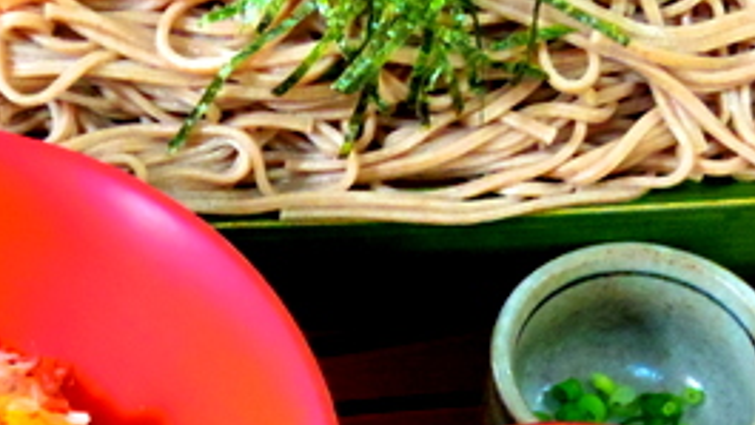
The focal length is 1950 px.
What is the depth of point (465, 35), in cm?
38.0
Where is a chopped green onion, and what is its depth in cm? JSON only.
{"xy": [619, 406], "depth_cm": 35.7}
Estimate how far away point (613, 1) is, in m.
0.40
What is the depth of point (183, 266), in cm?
31.6
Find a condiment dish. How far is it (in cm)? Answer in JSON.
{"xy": [648, 343], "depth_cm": 38.3}
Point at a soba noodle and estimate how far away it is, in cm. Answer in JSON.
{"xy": [599, 112], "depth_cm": 39.1}
